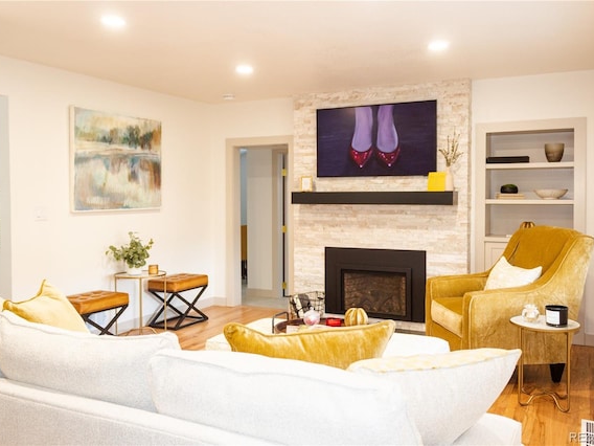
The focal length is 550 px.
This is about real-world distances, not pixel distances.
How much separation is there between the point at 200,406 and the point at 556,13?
322cm

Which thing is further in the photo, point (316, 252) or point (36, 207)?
point (316, 252)

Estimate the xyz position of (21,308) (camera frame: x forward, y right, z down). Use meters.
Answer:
(2.17, -1.08, 0.33)

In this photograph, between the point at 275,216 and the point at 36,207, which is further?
the point at 275,216

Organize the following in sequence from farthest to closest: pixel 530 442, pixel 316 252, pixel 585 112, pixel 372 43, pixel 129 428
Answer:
pixel 316 252, pixel 585 112, pixel 372 43, pixel 530 442, pixel 129 428

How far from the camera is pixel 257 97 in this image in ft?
20.4

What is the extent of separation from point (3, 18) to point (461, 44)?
10.2ft

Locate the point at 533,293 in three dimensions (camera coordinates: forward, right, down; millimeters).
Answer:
(3760, 1620, 482)

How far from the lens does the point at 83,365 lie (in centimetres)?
161

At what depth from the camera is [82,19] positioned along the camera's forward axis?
11.5 ft

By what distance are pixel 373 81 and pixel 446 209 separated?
141 cm

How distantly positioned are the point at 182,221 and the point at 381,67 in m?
2.89

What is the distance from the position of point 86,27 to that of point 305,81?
7.16 feet

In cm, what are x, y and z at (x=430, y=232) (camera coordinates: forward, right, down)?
(537, 130, 10)

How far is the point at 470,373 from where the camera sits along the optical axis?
1.38m

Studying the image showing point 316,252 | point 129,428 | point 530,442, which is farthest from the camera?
point 316,252

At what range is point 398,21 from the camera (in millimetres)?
3511

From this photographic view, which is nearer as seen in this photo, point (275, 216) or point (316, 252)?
point (316, 252)

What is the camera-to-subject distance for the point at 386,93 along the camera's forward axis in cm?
550

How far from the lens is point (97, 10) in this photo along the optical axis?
11.0ft

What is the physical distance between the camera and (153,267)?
17.6 feet

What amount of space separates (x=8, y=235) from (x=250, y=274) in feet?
11.8

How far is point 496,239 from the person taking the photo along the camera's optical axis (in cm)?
518
